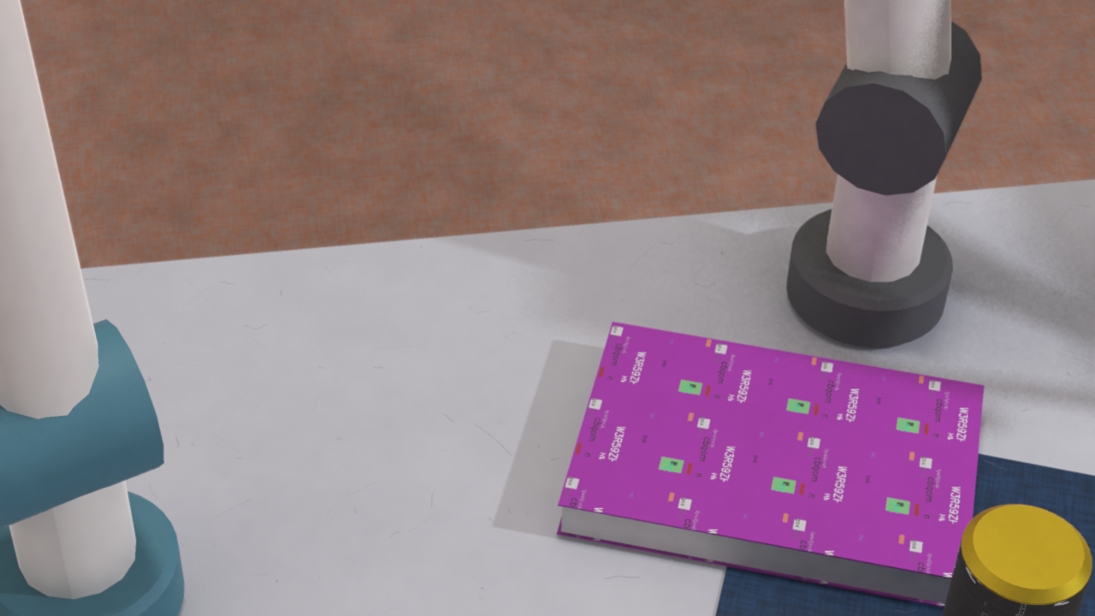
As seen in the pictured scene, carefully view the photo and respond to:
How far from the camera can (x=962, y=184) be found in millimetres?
2272

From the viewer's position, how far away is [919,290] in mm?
1069

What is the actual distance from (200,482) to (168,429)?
0.139 feet

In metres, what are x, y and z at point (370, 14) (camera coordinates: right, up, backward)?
(-0.224, 0.371, -2.495)

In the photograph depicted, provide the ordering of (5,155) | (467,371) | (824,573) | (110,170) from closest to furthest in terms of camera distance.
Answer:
1. (5,155)
2. (824,573)
3. (467,371)
4. (110,170)

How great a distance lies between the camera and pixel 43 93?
7.733ft

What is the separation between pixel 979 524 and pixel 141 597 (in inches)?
14.82

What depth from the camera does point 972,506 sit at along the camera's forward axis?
97.0 centimetres

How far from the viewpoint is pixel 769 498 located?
970mm

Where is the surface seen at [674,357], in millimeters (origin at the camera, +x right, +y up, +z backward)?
(67, -26, -1042)

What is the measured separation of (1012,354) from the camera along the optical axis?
1084 mm

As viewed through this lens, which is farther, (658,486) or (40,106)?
(658,486)

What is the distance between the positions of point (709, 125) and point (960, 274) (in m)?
1.227

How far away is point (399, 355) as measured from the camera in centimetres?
107.2

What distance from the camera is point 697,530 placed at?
95.4 centimetres

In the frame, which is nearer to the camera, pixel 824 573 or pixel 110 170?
pixel 824 573

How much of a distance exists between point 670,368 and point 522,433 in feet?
0.279
